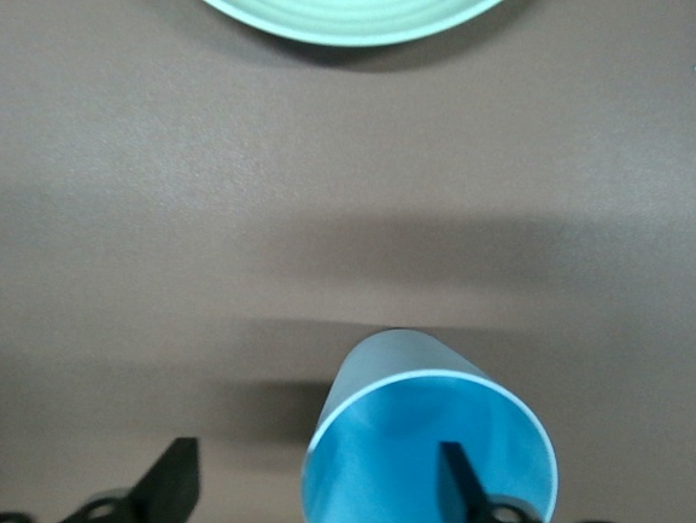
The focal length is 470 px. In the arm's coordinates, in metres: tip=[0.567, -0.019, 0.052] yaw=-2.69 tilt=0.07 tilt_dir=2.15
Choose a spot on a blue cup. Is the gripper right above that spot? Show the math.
Blue cup: pixel (407, 395)
Spot straight below the gripper: (318, 472)
Error right in the picture ≈ 0.038 m
Error up in the picture ≈ 0.006 m
Picture right, in the arm's axes = (cos(yaw), sin(yaw)) = (cos(-2.69), sin(-2.69)) = (-0.900, -0.436)
Picture up, in the arm's axes = (-sin(yaw), cos(yaw)) = (0.436, -0.900)
Move = error right × picture right + error up × picture up = 0.038 × (-0.900, -0.436) + 0.006 × (0.436, -0.900) = (-0.032, -0.022) m
New position = tip + move = (0.567, -0.019) + (-0.032, -0.022) = (0.535, -0.041) m
Distance to move = √((-0.032)² + (-0.022)²) = 0.039 m
Lined up (within 0.02 m)? 0.039 ≥ 0.02, so no
